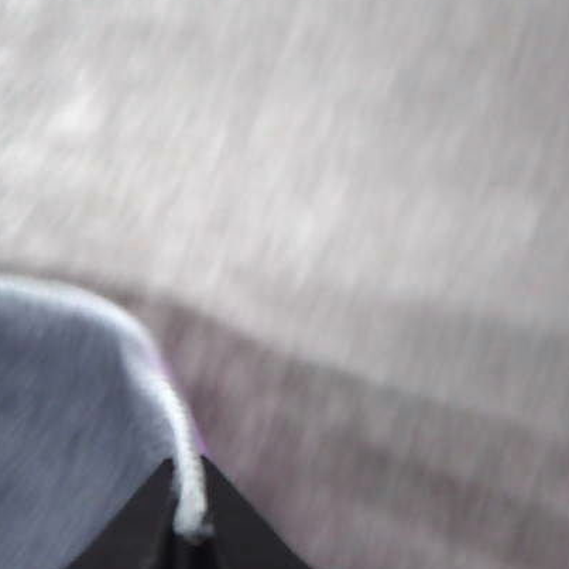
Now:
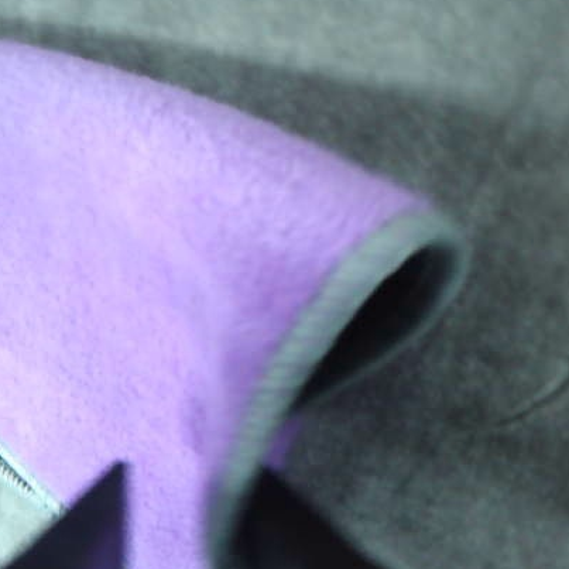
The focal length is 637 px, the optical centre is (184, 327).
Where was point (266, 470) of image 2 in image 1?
on the gripper
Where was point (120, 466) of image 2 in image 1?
on the gripper
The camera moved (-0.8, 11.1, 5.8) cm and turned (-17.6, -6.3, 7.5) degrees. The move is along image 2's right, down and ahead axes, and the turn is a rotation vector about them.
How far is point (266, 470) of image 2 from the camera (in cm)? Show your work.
In image 1: it moves with the camera, so can't triangulate
Depth ≈ 11.7 cm
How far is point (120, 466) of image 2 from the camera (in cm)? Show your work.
In image 1: it moves with the camera, so can't triangulate
Depth ≈ 12.1 cm
